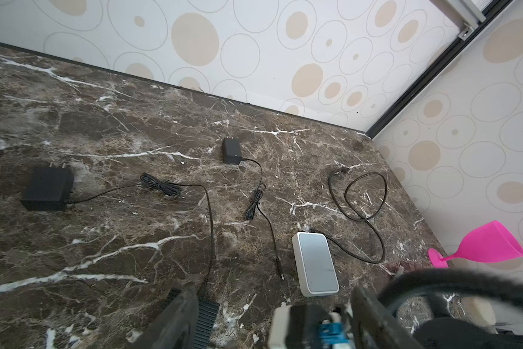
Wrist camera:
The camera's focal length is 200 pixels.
If the photo were flipped horizontally, which side would the black adapter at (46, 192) be on, right or left? Right
Is the gripper's horizontal pixel coordinate larger or smaller than the black adapter's, when x is measured from the left edge of the camera image? Larger
